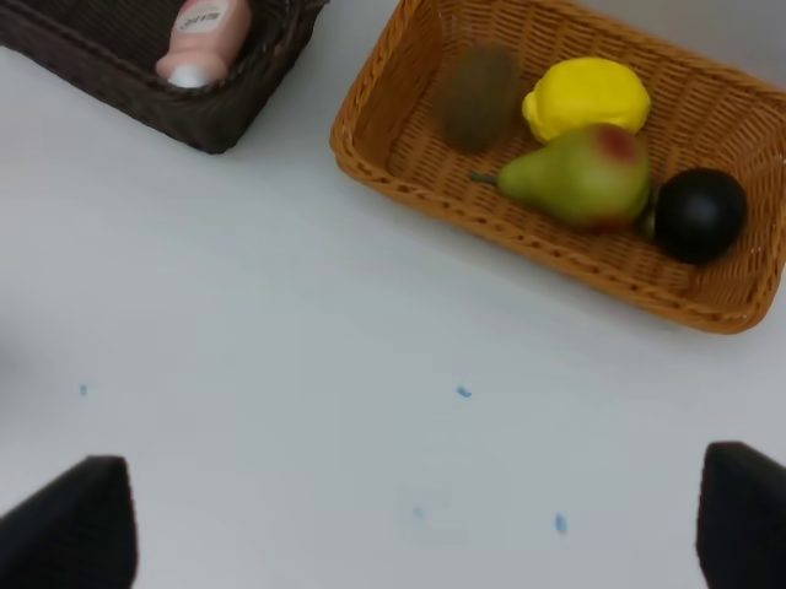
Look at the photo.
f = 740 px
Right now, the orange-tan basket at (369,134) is 427 mm from the gripper tips.
